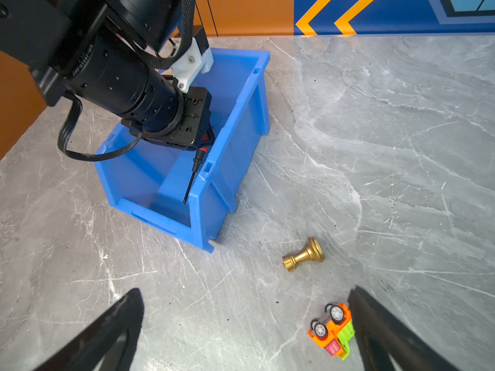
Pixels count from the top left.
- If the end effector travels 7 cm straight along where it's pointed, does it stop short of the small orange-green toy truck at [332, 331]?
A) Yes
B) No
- B)
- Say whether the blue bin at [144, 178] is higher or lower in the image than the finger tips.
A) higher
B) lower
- A)
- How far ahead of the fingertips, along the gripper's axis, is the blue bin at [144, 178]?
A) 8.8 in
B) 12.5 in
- A)
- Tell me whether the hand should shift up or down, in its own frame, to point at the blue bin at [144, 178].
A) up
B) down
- B)
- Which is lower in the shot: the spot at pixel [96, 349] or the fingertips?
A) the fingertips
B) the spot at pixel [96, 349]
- B)
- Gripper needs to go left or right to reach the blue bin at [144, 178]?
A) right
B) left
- B)
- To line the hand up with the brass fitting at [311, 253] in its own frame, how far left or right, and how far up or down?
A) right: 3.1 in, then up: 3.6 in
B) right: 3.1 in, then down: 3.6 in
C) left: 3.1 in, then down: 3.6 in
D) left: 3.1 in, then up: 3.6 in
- B)
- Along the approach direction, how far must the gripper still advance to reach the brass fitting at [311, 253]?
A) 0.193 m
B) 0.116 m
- B)
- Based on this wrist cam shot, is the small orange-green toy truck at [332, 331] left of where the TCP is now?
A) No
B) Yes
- A)
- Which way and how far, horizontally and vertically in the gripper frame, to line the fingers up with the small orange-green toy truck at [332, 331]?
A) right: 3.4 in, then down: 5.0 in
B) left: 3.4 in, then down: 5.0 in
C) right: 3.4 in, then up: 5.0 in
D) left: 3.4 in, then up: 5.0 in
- A)
